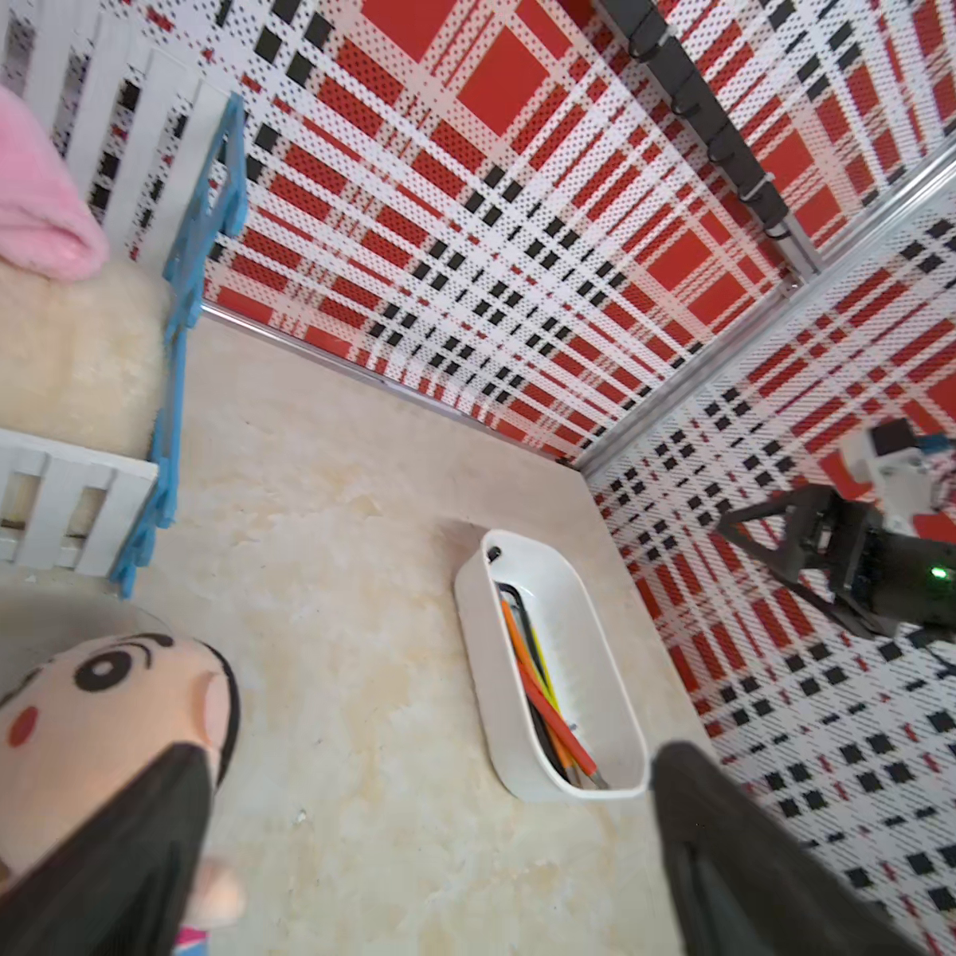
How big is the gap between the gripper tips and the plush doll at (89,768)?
~0.183 m.
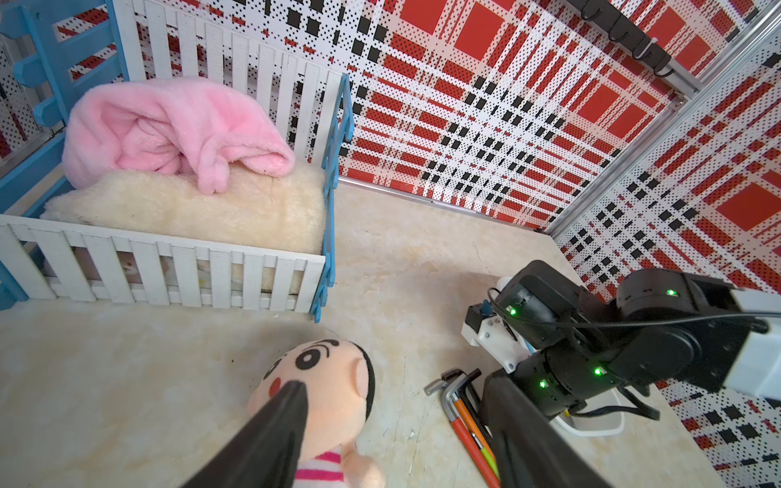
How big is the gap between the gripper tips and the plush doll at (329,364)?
~0.160 m.
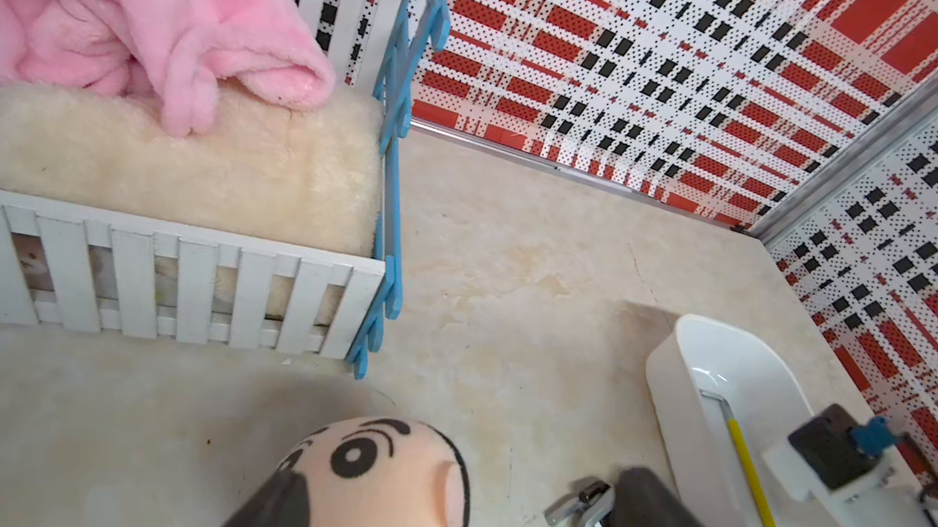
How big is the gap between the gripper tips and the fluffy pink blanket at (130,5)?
~0.278 m.
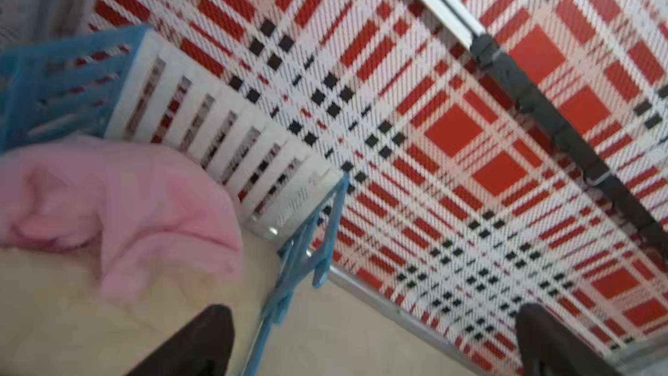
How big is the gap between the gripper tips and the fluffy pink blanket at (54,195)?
~0.293 m.
